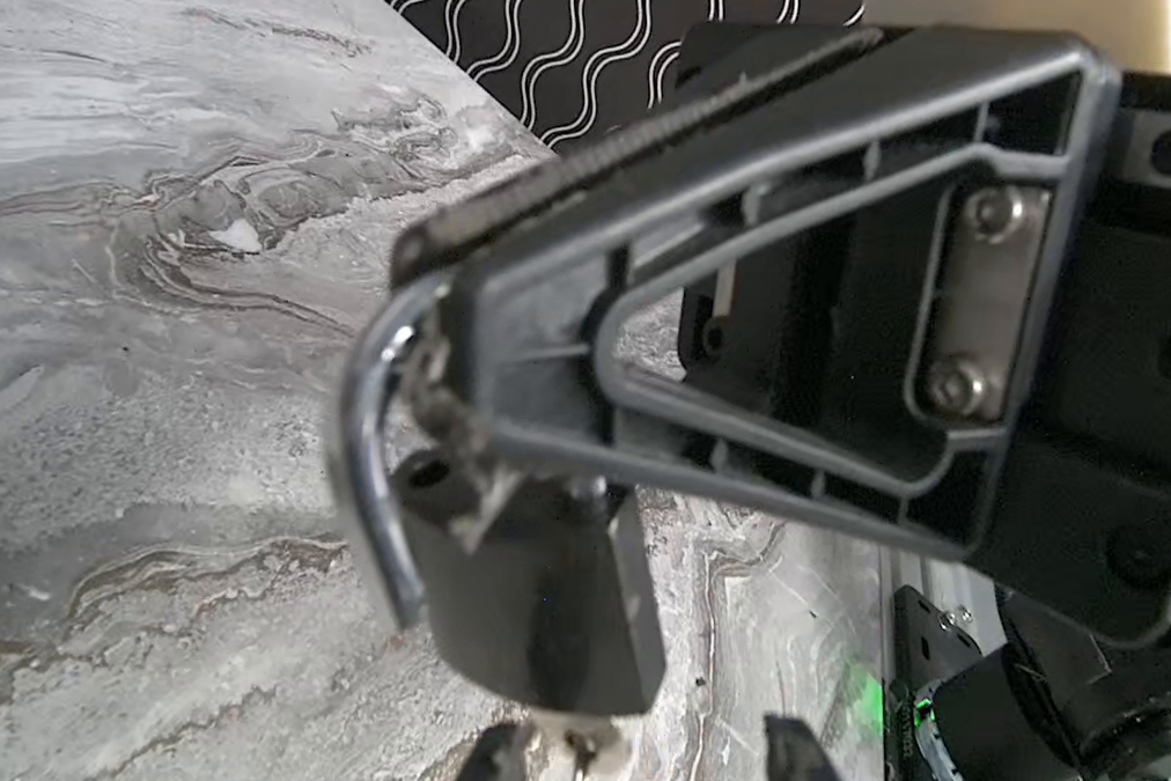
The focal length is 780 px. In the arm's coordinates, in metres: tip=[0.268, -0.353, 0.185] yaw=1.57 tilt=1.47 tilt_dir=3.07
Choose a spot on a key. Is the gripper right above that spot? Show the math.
Key: pixel (594, 745)
Where the gripper would land: below the image
Error right in the image ≈ -0.005 m
Error up in the image ≈ 0.004 m
Image right, in the arm's axes = (cos(yaw), sin(yaw)) = (cos(1.57), sin(1.57)) = (0.001, 1.000)
Image up, in the arm's axes = (-sin(yaw), cos(yaw)) = (-1.000, 0.001)
Move = error right · image right + error up · image up = -0.005 · (0.001, 1.000) + 0.004 · (-1.000, 0.001) = (-0.004, -0.005) m
New position = tip + move = (0.268, -0.353) + (-0.004, -0.005) = (0.264, -0.358) m
Length of the move = √((-0.004)² + (-0.005)²) = 0.006 m
Lined up (within 0.02 m)? 0.006 < 0.02, so yes
